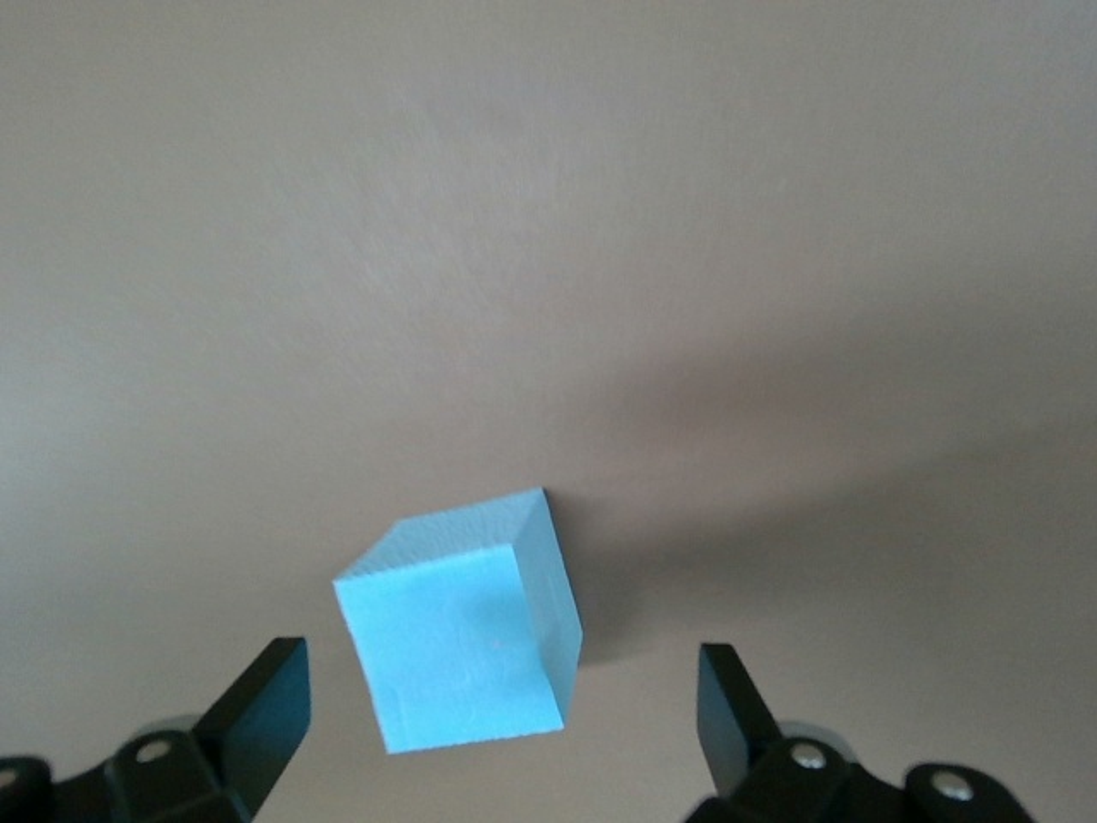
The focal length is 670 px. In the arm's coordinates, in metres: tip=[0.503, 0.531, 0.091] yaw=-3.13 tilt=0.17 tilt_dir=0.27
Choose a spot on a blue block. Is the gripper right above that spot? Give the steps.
Blue block: pixel (458, 604)
Where the gripper would land: (532, 601)
Error right in the image ≈ -0.021 m
Error up in the image ≈ 0.000 m
Image right, in the arm's axes = (cos(yaw), sin(yaw)) = (cos(-3.13), sin(-3.13)) = (-1.000, -0.012)
Image up, in the arm's axes = (-sin(yaw), cos(yaw)) = (0.012, -1.000)
Move = error right * image right + error up * image up = -0.021 * (-1.000, -0.012) + 0.000 * (0.012, -1.000) = (0.021, 0.000) m
Target = tip + move = (0.503, 0.531) + (0.021, 0.000) = (0.524, 0.531) m
Length of the move = sqrt(0.021^2 + 0.000^2) = 0.021 m
Lined up (within 0.02 m)? 0.021 >= 0.02, so no
